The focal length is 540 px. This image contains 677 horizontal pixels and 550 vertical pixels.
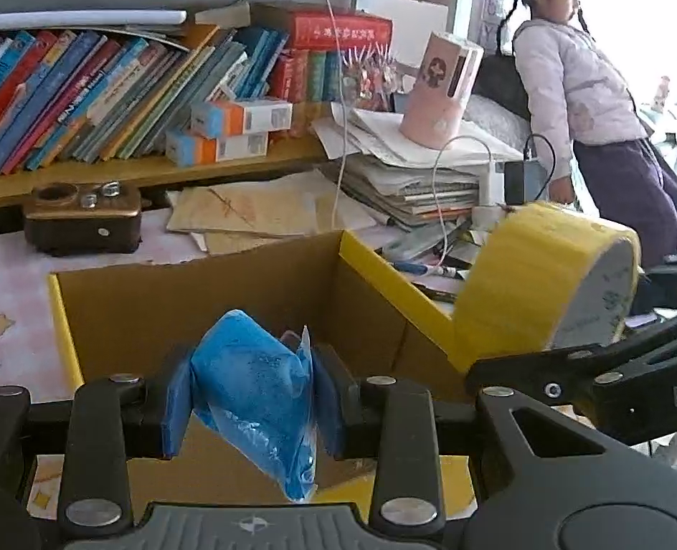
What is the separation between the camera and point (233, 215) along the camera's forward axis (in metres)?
0.668

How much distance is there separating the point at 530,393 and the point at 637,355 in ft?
0.126

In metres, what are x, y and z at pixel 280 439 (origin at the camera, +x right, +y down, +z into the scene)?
(-0.014, 0.042, 0.131)

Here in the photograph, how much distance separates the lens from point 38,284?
1.615 ft

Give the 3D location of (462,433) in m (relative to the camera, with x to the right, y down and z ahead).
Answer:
(0.025, 0.030, 0.099)

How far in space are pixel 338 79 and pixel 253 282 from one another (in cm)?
52.2

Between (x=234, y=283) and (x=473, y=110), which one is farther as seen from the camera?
(x=473, y=110)

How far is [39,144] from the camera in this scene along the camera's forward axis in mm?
615

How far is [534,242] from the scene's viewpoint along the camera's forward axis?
0.621 feet

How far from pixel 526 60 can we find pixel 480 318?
1152 millimetres

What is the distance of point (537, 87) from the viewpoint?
3.664 ft

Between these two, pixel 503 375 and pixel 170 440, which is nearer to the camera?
pixel 170 440

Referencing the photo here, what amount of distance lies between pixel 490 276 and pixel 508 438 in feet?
0.384

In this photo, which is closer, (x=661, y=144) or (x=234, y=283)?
(x=234, y=283)

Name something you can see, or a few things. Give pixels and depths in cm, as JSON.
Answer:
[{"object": "open cardboard box", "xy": [197, 305], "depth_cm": 39.9}, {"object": "tape", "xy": [550, 282], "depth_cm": 17.7}, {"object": "crumpled blue plastic packet", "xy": [260, 391], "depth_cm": 13.3}, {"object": "child", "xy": [584, 97], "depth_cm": 114.1}, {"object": "brown box", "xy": [84, 219], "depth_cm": 52.5}]

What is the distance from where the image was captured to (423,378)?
392 mm

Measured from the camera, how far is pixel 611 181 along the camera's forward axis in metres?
1.169

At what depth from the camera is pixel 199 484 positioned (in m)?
0.339
